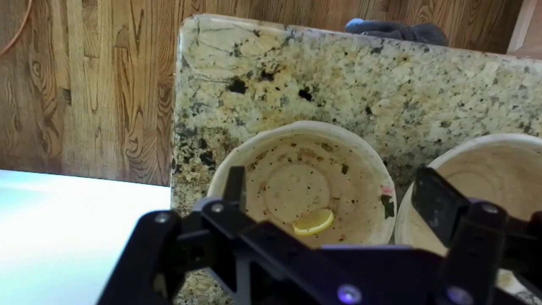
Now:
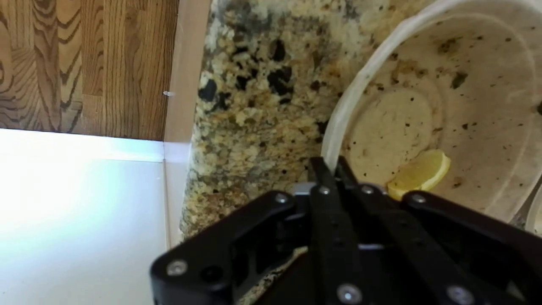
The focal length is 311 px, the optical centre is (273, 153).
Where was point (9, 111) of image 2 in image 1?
[138, 171]
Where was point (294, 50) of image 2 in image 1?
[211, 143]
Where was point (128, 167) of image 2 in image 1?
hidden
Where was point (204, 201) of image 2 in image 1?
hidden
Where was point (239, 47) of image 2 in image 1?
[182, 143]
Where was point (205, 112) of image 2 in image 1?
[172, 174]
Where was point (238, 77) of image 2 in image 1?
[184, 157]
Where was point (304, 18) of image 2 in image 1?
[213, 128]
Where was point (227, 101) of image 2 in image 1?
[180, 169]
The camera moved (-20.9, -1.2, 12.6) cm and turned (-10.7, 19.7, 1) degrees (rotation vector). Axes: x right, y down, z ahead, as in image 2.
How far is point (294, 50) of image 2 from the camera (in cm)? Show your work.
Match in image 1: (211, 143)
Lens distortion: small
Corrected for the turn = (211, 143) rotated by (10.7, -19.7, -1) degrees = (82, 80)
Shift in x = 82 - 294 = -212 px
Pixels from centre = 82 - 273 = -191 px
Depth = (focal length · move right - pixels from centre · move ahead) / shift = (311 · (-20.9) - (-191) · 12.6) / (-212) = (-6499.9 - (-2406.6)) / (-212) = -4093.3 / (-212) = 19.3 cm
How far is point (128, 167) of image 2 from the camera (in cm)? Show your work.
Match in image 1: hidden, so can't triangulate
Depth ≈ 99.3 cm
